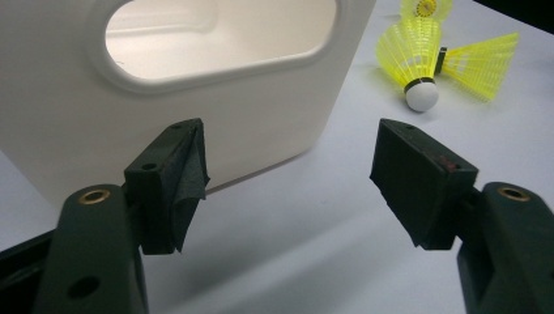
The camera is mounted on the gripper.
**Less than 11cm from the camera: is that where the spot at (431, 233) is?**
yes

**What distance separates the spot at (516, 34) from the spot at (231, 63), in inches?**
about 10.6in

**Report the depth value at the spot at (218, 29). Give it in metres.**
about 0.295m

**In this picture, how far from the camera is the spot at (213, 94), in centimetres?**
about 11.5cm

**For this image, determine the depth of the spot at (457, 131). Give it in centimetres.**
about 25.1cm

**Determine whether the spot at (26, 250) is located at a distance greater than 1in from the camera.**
yes

